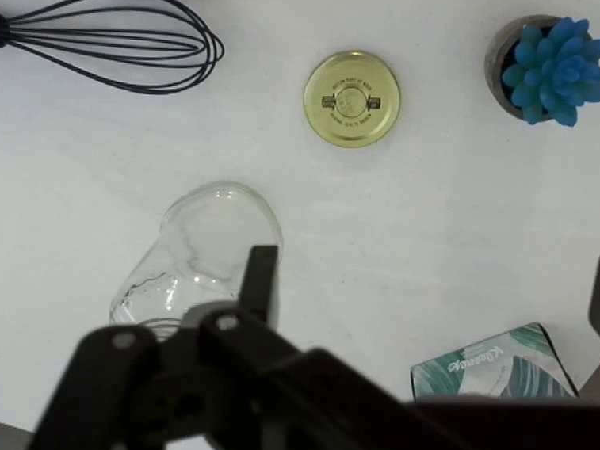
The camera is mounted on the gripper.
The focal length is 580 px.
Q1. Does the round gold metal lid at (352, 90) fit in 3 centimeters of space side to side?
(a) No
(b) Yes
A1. (a) No

